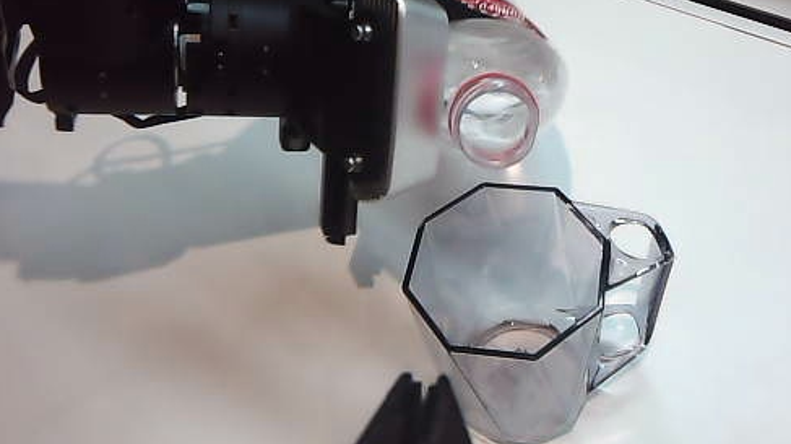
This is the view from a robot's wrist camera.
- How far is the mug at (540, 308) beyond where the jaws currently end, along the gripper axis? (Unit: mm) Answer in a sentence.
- The approach depth from the fingertips to the mug at (540, 308) is about 202 millimetres.
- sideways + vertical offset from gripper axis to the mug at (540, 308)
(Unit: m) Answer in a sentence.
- In the gripper's own frame, pointing the fingers straight at the mug at (540, 308) calls for a shift of 0.026 metres to the right and 0.190 metres down.
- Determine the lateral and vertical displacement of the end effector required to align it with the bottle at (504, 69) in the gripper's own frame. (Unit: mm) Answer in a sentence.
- The in-plane displacement from the gripper axis to the bottle at (504, 69) amounts to 8 millimetres to the right and 47 millimetres down.
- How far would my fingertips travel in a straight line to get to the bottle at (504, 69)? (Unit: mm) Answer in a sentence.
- Measured from the fingertips, the bottle at (504, 69) is 191 millimetres away.
